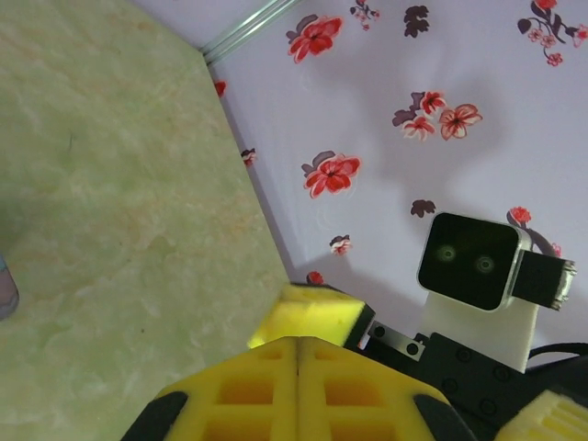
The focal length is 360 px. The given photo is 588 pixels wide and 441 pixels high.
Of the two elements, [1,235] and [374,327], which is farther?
[1,235]

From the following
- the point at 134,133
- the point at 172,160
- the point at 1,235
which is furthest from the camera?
the point at 172,160

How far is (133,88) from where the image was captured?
49.5 centimetres

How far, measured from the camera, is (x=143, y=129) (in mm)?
477

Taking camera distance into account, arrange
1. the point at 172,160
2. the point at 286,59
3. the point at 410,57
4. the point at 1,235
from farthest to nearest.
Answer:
the point at 286,59 > the point at 410,57 > the point at 172,160 > the point at 1,235

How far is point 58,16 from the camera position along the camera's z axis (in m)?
0.425

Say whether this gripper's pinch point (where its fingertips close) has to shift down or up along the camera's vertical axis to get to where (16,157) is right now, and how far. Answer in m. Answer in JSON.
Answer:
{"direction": "up", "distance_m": 0.084}

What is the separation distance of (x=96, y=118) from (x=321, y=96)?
1.425 feet

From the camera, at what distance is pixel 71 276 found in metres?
0.305

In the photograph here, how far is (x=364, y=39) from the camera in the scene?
2.234 feet

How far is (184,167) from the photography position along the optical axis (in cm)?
52.2

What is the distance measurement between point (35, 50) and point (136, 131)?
128mm

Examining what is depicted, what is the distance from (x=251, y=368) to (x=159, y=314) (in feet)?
1.090

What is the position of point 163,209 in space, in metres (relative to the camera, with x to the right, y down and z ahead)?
(-0.161, -0.014, 0.446)

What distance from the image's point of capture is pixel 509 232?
0.166 meters

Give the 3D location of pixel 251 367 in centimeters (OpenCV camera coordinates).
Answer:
(-0.9, 3.0, 7.3)

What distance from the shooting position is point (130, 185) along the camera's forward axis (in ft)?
1.356

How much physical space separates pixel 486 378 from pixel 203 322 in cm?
33.2

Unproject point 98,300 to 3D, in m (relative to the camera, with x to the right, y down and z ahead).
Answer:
(-0.174, 0.072, 0.319)

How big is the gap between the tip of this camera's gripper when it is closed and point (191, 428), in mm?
44

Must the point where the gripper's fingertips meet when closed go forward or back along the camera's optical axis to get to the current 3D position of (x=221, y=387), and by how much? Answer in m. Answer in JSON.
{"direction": "back", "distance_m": 0.027}

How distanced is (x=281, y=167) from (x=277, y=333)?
632mm

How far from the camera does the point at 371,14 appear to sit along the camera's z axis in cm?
67.5

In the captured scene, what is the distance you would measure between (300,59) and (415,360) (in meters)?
0.681

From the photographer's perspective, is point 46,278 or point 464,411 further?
point 46,278

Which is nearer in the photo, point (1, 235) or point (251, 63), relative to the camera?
point (1, 235)

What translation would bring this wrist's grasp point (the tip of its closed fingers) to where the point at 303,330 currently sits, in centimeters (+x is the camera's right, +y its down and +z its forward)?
(0.3, 1.5, 5.1)
